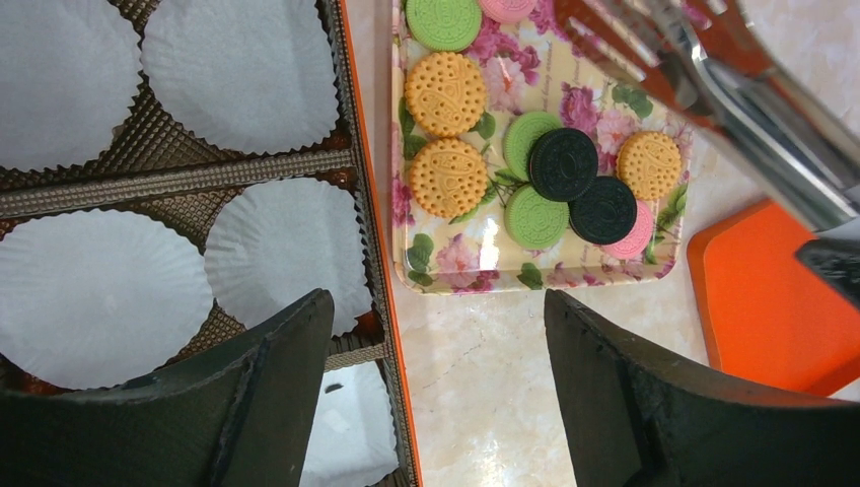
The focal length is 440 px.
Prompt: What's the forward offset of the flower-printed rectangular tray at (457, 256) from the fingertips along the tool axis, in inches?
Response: 3.9

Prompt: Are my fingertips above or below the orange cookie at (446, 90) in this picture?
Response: Below

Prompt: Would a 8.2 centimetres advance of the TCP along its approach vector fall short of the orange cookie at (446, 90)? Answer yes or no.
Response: Yes

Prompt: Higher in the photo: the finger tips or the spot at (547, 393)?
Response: The finger tips

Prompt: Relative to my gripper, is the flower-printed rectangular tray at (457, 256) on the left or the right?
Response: right

